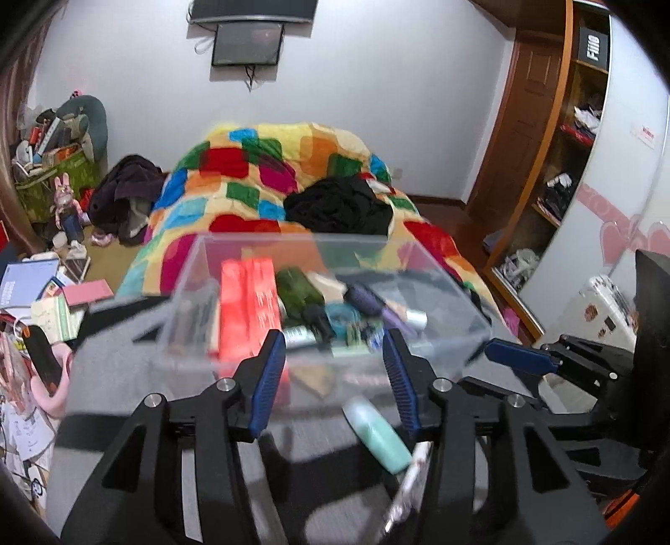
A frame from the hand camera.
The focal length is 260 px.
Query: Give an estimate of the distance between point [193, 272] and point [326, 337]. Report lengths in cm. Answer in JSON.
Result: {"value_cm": 13.4}
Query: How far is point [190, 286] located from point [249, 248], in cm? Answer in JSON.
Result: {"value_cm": 8.2}
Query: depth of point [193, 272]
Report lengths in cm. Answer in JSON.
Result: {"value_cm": 20.3}
